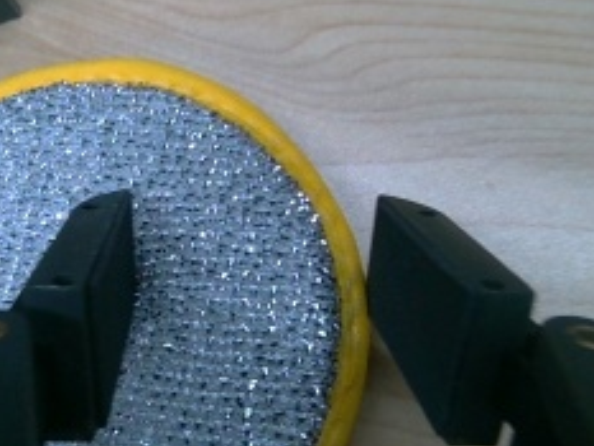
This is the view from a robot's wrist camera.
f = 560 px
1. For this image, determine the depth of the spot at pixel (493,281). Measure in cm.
7.4
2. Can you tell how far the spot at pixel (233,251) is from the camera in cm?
9.7
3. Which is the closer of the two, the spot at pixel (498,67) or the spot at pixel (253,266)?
spot at pixel (253,266)
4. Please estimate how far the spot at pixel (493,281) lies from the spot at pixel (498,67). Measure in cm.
8.1
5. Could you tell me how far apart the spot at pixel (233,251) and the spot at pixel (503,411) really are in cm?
4.7
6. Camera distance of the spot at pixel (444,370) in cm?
7.8
